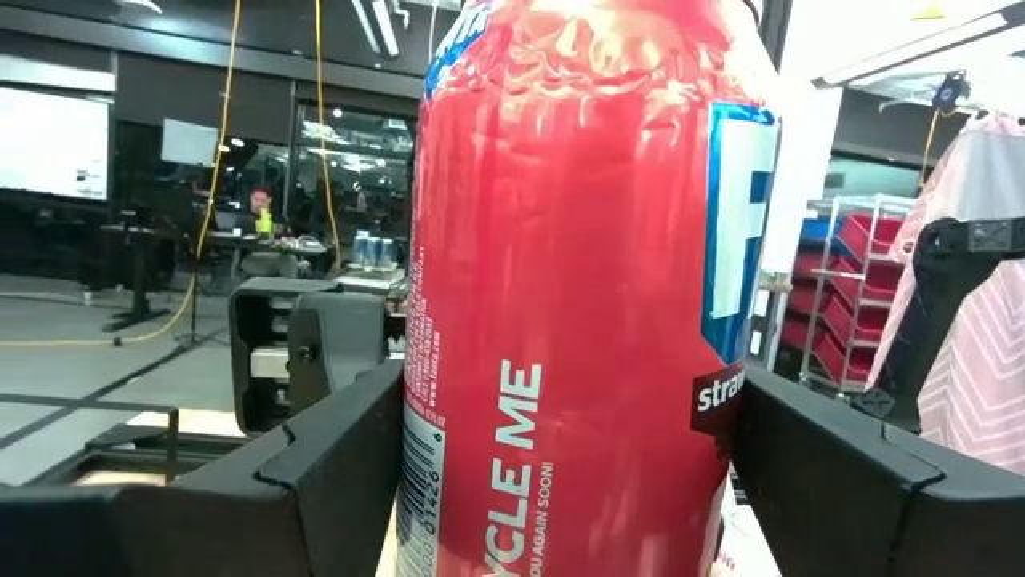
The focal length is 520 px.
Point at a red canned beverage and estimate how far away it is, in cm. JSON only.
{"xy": [596, 154], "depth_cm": 7.1}
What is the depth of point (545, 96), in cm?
7.2
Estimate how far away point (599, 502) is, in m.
0.079
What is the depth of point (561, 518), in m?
0.078
